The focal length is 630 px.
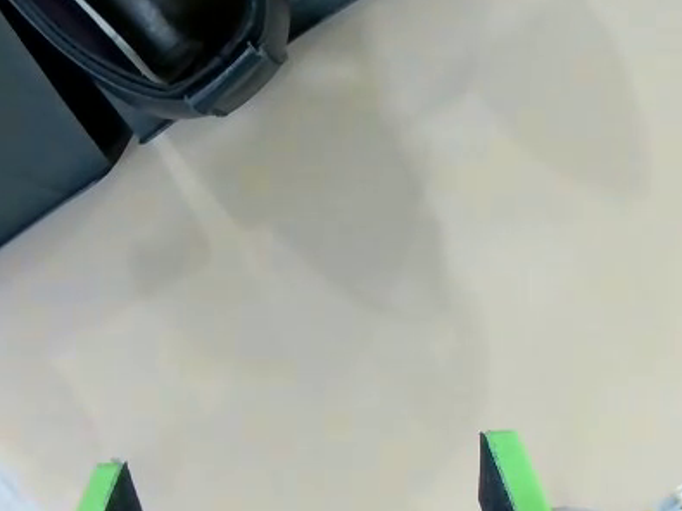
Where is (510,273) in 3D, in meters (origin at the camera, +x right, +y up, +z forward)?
(0.093, -0.009, 0.337)

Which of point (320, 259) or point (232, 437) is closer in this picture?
point (320, 259)

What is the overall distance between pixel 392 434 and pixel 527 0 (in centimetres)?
25.5

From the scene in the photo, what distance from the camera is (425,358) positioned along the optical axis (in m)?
0.350

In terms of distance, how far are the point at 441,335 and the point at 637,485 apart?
0.620 feet

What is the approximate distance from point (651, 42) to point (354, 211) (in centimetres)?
19.2

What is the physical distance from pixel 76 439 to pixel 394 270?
0.736ft

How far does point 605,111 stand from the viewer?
31.5 centimetres

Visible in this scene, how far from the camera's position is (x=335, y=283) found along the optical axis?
337 mm

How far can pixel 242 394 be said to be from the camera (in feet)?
1.158

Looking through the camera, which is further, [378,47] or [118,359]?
[118,359]

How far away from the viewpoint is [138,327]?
34.1cm

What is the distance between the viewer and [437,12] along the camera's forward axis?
301mm

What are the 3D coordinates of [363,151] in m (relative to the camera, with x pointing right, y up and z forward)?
(0.012, 0.054, 0.319)

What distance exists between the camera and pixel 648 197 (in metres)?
0.328

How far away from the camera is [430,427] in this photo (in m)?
0.361

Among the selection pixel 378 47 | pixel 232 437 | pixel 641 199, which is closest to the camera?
pixel 378 47

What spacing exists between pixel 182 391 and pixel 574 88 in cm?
27.7

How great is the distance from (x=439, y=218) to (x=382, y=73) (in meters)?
0.081

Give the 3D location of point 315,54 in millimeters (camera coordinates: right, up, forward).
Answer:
(-12, 102, 306)

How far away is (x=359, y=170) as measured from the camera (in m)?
0.322

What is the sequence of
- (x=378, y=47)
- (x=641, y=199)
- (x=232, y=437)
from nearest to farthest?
(x=378, y=47), (x=641, y=199), (x=232, y=437)

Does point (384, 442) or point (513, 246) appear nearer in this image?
point (513, 246)
